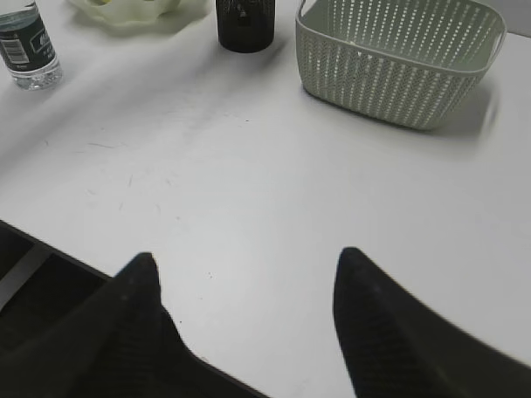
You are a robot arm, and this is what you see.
> Looking down from my wrist, is the basket near (396,61) off to my left?
No.
> how far do I still have to push forward to be even with the basket near (396,61)
[cm]
Approximately 32.7 cm.
